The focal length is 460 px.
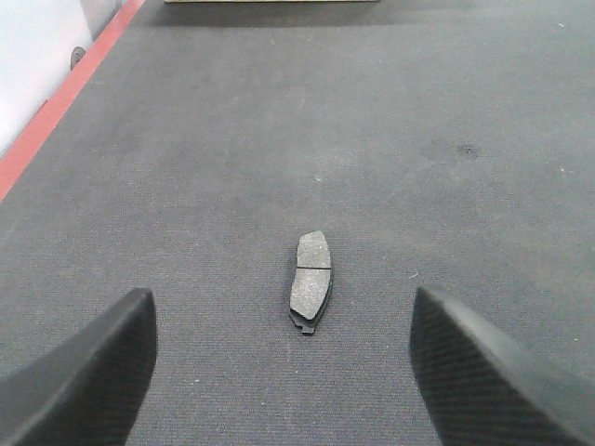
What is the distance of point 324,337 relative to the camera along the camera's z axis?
390 mm

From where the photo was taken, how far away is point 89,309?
41.8cm

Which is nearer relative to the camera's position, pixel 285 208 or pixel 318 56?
pixel 285 208

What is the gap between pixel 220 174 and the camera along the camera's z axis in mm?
554

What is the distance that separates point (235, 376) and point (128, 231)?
204 mm

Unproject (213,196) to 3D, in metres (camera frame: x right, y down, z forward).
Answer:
(-0.084, -0.007, 0.524)

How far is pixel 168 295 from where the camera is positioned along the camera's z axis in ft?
1.400

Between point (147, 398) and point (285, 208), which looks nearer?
point (147, 398)

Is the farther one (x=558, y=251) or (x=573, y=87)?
(x=573, y=87)

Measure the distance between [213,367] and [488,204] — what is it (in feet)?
1.074

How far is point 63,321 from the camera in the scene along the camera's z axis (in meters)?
0.411

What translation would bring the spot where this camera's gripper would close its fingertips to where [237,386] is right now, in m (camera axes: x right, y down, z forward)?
(-0.039, 0.115, 0.242)

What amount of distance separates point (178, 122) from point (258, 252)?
272 millimetres

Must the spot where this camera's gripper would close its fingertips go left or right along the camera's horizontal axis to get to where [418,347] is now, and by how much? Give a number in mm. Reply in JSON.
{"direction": "right", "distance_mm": 33}

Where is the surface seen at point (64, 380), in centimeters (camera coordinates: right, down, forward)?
(-3.6, 2.9, 7.6)

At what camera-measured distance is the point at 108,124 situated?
64.2cm

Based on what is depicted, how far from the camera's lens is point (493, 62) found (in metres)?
0.722

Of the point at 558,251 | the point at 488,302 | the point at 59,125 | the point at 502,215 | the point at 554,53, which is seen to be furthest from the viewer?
the point at 554,53

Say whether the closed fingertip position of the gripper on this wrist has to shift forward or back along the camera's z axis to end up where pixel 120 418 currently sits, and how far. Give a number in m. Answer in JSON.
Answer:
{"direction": "back", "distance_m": 0.024}

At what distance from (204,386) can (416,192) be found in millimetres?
300

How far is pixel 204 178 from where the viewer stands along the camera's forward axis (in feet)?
1.800

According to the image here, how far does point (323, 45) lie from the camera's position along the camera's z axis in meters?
0.797

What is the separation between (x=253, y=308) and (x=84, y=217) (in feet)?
0.744

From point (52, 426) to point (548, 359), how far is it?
39.4 cm

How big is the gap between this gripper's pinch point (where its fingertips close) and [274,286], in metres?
0.313

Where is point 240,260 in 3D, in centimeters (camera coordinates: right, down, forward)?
(-4.6, 5.7, 45.3)

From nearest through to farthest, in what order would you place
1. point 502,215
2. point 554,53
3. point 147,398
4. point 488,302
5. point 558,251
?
point 147,398
point 488,302
point 558,251
point 502,215
point 554,53
